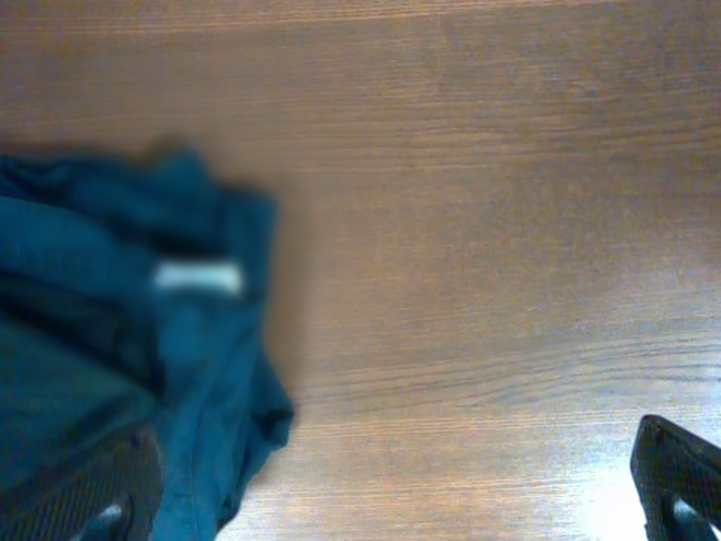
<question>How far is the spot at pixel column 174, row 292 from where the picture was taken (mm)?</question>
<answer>290 mm</answer>
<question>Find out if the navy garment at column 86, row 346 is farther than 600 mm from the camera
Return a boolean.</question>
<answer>False</answer>
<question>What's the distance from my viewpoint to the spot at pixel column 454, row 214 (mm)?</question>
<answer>336 mm</answer>
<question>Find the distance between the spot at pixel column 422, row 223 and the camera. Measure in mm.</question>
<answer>339 mm</answer>
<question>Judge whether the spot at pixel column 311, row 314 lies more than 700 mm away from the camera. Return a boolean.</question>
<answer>False</answer>
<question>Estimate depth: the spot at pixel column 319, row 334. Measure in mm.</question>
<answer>352 mm</answer>
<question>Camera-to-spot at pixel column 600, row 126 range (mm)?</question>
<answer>322 mm</answer>
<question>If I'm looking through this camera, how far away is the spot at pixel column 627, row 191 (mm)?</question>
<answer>323 mm</answer>
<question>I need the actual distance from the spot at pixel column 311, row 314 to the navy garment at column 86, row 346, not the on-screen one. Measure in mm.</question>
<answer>142 mm</answer>
